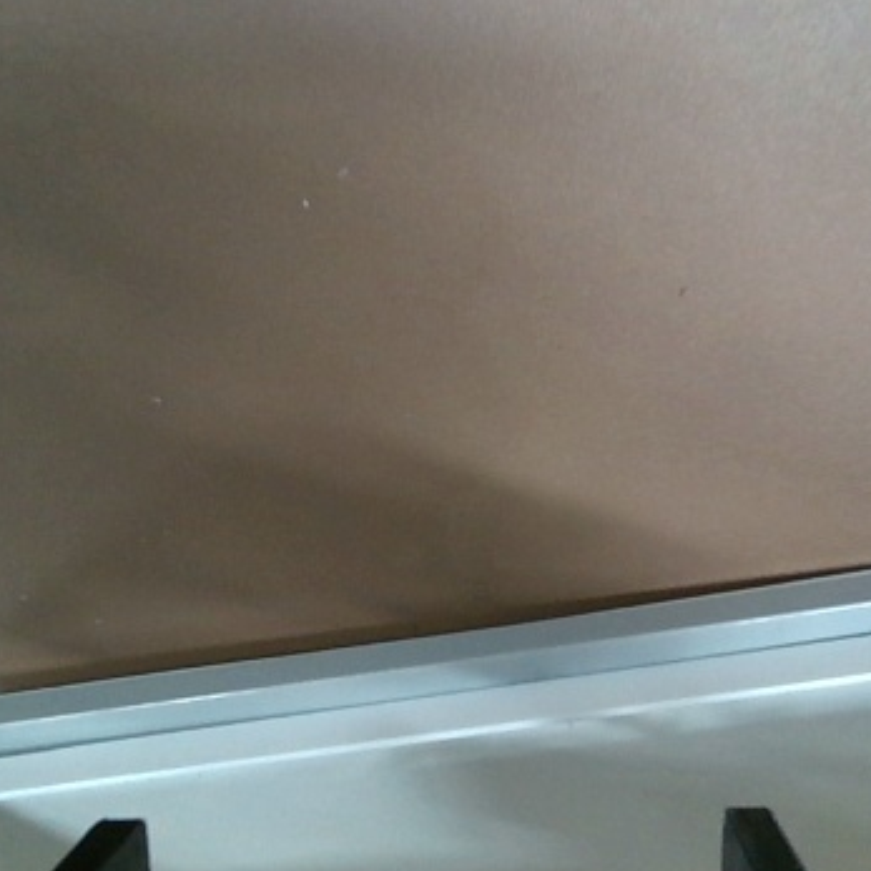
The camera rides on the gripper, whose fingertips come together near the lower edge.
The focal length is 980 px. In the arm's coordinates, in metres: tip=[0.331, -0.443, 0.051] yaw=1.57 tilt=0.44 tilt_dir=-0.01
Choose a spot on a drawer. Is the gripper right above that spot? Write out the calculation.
Drawer: pixel (548, 681)
Where the gripper would land: (443, 835)
Error right in the picture: about 0.019 m
Error up in the picture: about -0.001 m
Picture right, in the arm's axes = (cos(yaw), sin(yaw)) = (cos(1.57), sin(1.57)) = (0.001, 1.000)
Picture up, in the arm's axes = (-sin(yaw), cos(yaw)) = (-1.000, 0.001)
Move = error right * picture right + error up * picture up = 0.019 * (0.001, 1.000) + (-0.001) * (-1.000, 0.001) = (0.001, 0.019) m
New position = tip + move = (0.331, -0.443) + (0.001, 0.019) = (0.332, -0.424) m
Distance to move = sqrt(0.001^2 + 0.019^2) = 0.019 m
Lined up (within 0.02 m)? 0.019 < 0.02, so yes
